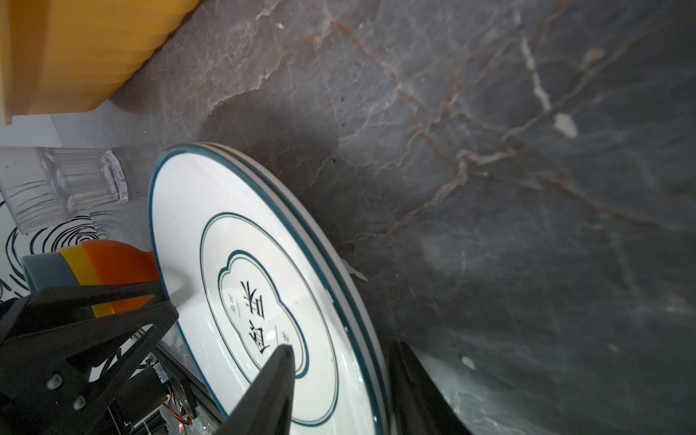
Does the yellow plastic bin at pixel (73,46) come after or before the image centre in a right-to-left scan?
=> After.
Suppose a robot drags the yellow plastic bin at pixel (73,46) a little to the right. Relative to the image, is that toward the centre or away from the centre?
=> Toward the centre.
